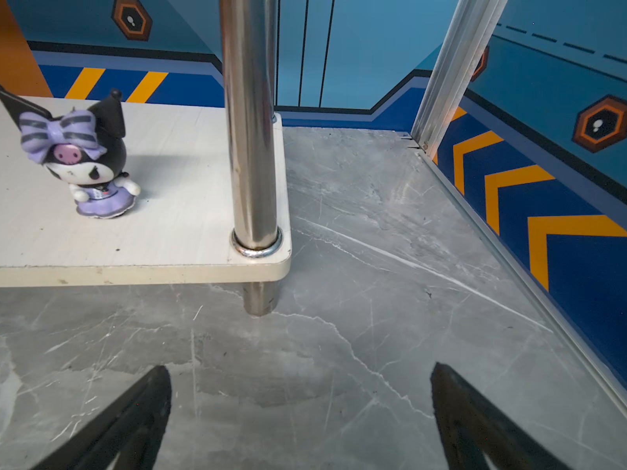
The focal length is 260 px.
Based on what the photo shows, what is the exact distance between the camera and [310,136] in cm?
39.8

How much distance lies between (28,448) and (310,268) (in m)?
0.191

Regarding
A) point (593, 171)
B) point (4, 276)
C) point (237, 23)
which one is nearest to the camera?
point (237, 23)

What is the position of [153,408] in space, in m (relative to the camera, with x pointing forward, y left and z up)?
(0.082, 0.051, -0.051)

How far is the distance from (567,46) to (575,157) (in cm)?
11.0

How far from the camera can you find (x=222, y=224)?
161 mm

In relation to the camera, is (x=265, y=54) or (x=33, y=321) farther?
(x=33, y=321)

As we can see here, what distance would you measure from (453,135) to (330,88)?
0.214m

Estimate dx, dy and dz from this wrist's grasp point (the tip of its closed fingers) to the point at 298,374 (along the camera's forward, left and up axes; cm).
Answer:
(7.8, 0.4, -3.7)

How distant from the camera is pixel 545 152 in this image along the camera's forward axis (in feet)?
1.013

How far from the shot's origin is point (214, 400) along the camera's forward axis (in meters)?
0.157

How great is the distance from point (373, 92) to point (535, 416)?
0.424 metres

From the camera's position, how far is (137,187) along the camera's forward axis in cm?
15.2

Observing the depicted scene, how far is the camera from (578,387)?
0.640 feet

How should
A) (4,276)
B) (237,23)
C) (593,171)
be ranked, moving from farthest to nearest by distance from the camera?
1. (593,171)
2. (4,276)
3. (237,23)

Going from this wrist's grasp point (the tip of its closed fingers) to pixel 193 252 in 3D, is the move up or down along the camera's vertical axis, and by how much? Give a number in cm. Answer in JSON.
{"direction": "up", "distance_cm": 3.9}

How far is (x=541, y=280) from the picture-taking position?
0.321 metres

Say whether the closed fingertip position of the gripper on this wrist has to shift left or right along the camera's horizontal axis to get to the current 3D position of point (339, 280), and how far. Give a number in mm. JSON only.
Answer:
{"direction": "right", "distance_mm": 27}

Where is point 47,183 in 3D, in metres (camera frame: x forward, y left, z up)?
(0.164, 0.176, 0.032)

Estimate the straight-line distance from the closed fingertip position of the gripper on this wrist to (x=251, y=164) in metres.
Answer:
0.082

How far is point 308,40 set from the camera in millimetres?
373

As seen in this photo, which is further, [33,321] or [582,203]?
[582,203]

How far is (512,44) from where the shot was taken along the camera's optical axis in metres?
0.340

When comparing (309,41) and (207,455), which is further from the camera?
(309,41)

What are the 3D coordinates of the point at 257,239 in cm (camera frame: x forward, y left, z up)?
(14.3, 3.1, -0.2)

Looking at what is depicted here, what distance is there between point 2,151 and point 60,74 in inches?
9.92

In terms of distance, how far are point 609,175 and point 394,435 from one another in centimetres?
29.5
